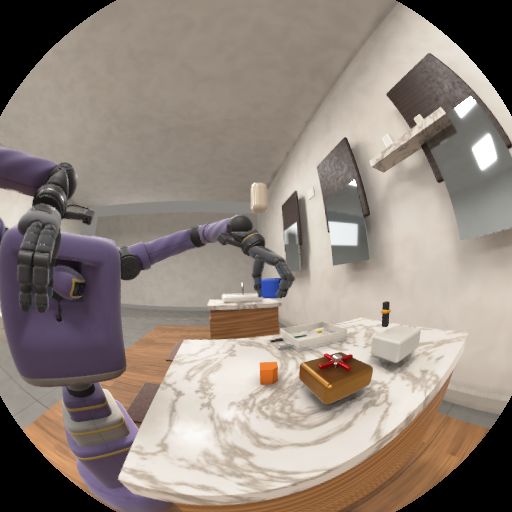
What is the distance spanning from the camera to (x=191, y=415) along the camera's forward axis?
0.21 meters

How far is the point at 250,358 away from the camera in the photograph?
506mm

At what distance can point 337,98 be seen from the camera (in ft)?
5.72

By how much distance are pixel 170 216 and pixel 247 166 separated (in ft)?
15.54

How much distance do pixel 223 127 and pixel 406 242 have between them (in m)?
3.59

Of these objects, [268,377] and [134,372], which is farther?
[134,372]

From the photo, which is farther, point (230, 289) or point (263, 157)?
point (230, 289)

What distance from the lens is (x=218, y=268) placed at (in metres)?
7.41

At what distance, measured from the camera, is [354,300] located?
1.91 m

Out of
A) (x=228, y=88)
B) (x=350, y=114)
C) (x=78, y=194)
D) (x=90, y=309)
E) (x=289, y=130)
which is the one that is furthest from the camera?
(x=78, y=194)

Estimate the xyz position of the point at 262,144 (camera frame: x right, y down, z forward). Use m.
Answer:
(0.147, -2.526, 3.433)

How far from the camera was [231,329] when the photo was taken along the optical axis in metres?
1.92

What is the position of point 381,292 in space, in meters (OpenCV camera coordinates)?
(1.322, 0.385, 1.498)

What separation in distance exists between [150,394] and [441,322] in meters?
2.55

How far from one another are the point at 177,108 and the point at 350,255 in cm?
365.2

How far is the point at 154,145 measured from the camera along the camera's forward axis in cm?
298.1

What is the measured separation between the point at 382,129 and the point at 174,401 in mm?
2497

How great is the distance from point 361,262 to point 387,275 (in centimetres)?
41.8

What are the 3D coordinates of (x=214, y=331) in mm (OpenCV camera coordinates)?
(-482, 877, 1875)

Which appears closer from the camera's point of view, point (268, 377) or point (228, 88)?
point (268, 377)

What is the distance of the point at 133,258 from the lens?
495 millimetres

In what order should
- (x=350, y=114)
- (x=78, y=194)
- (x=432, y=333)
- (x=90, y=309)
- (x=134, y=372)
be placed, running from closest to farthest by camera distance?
(x=90, y=309) → (x=432, y=333) → (x=134, y=372) → (x=350, y=114) → (x=78, y=194)

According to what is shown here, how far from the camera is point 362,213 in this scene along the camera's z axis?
157.7 centimetres
